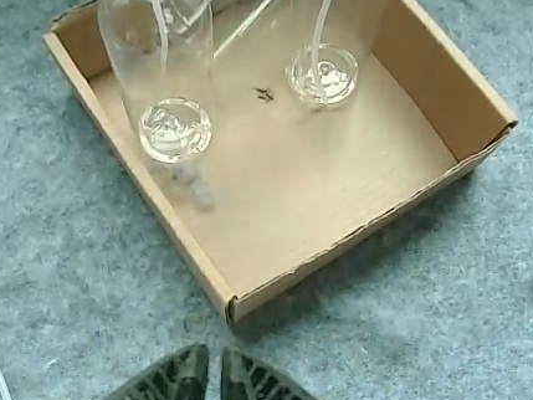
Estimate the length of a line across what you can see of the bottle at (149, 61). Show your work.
Actual span ≈ 3.9 cm
Opposite edges: (111, 63), (212, 59)
Span in pixels = √((212 - 111)² + (63 - 59)²) = 101 px
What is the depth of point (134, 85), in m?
0.22
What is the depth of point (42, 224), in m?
0.27
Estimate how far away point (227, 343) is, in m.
0.25
